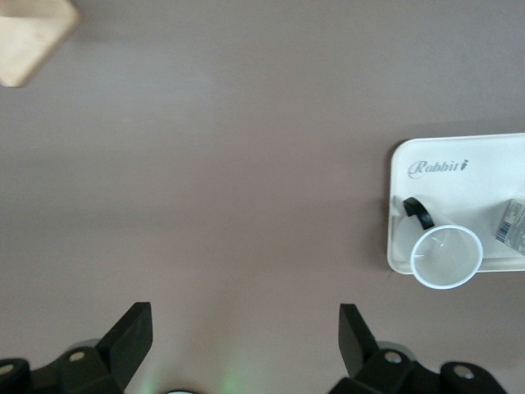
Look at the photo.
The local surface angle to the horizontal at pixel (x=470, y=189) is 0°.
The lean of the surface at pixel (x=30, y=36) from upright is 89°.
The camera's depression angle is 75°.
